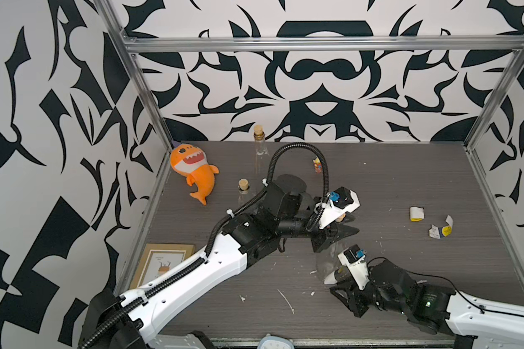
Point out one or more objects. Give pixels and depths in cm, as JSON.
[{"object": "small clear bottle with cork", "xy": [244, 184], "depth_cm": 76.5}, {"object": "orange shark plush toy", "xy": [198, 172], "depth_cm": 106.1}, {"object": "wooden picture frame", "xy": [156, 258], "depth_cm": 92.3}, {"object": "black corrugated cable hose", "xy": [176, 275], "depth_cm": 45.3}]
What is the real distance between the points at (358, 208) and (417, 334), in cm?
43.9
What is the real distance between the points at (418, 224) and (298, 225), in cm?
54.9
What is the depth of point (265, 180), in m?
0.561
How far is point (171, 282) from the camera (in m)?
0.445
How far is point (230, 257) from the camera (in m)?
0.499
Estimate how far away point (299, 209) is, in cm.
59.9
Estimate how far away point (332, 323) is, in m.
0.828
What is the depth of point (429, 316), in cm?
58.7
